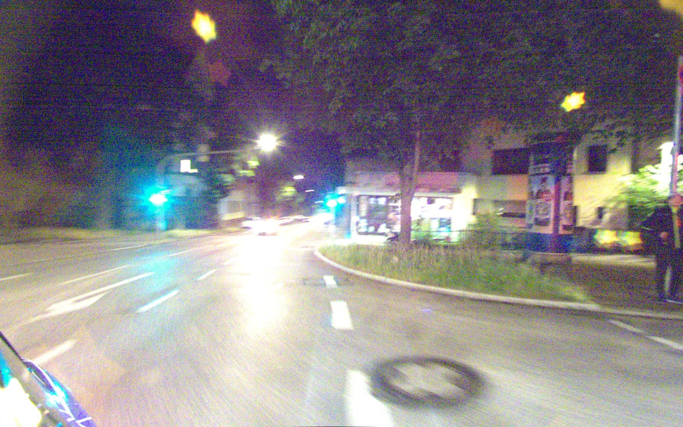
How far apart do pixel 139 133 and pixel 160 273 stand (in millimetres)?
18886

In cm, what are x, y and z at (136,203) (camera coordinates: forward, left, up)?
(3039, 1710, 72)

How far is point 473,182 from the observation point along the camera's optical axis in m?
18.3

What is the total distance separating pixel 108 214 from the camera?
24.9m

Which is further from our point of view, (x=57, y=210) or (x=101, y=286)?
(x=57, y=210)

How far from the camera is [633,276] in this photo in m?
8.82

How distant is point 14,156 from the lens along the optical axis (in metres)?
28.5

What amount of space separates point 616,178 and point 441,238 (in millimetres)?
7710

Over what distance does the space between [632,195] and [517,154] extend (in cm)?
802

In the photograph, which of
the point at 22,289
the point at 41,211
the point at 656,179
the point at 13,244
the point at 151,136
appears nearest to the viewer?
the point at 22,289

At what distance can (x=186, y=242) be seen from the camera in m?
21.9

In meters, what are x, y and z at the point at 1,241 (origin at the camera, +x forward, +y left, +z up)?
(16.62, 15.65, -1.30)

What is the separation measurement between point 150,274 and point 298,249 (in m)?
9.51

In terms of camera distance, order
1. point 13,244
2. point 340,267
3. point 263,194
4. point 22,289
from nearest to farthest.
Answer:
point 22,289 < point 340,267 < point 13,244 < point 263,194

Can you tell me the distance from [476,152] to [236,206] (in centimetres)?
3717

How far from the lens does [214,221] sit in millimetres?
32494

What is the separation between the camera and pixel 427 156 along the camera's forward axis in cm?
1095

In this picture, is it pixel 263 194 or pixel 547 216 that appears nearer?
pixel 547 216

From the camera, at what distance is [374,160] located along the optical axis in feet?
102

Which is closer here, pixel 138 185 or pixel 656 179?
pixel 656 179

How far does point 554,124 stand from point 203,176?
3379 cm

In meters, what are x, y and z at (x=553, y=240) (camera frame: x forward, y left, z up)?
(11.42, -7.00, -0.88)

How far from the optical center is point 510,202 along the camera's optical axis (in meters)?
18.2
